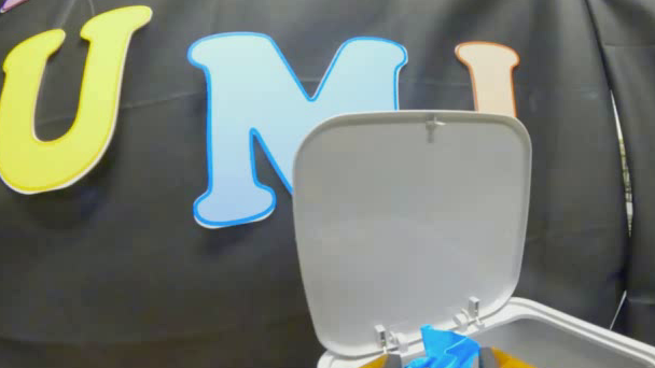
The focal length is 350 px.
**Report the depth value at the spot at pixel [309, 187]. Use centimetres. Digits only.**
23.0

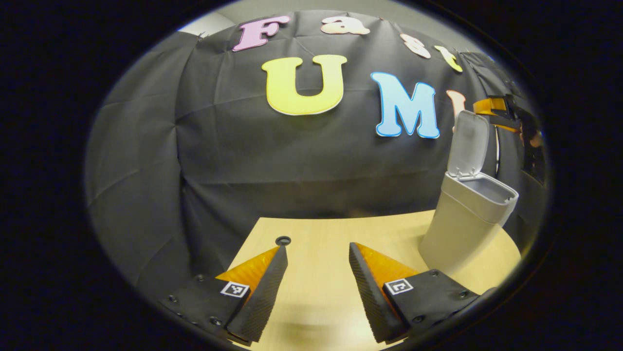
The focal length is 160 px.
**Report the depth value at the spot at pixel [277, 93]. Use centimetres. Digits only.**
51.2

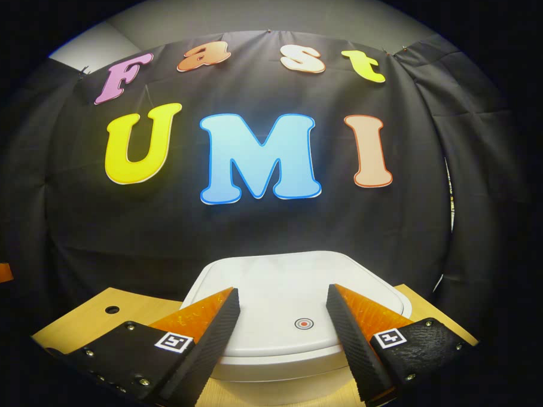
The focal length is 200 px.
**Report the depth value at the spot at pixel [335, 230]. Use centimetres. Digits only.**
54.2

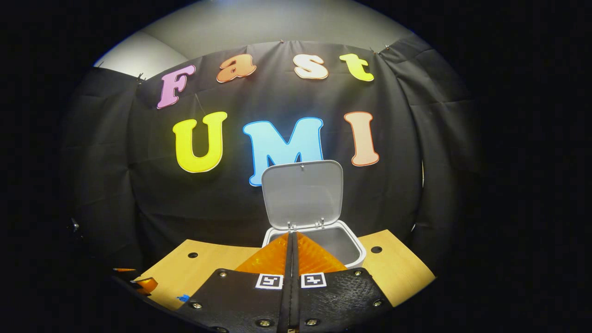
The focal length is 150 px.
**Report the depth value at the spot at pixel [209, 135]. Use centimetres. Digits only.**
56.8

